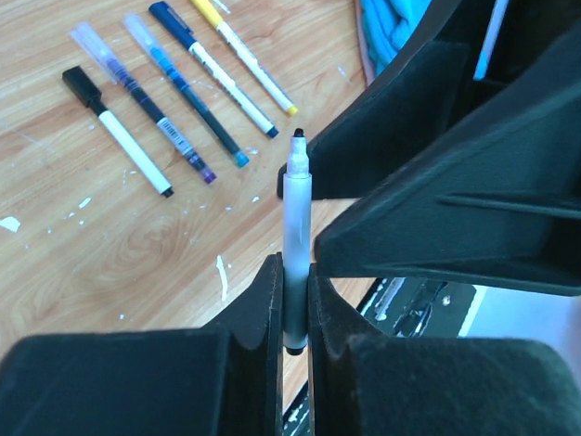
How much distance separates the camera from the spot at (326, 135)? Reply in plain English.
Estimated at 0.132 metres.
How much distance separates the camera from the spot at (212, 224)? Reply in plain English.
Estimated at 0.281 metres.
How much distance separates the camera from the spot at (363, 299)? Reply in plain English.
Estimated at 0.343 metres.
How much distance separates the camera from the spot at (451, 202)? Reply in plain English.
Estimated at 0.091 metres.
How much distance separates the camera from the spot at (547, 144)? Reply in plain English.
Estimated at 0.089 metres.
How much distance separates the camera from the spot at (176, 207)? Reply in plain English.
Estimated at 0.270 metres.
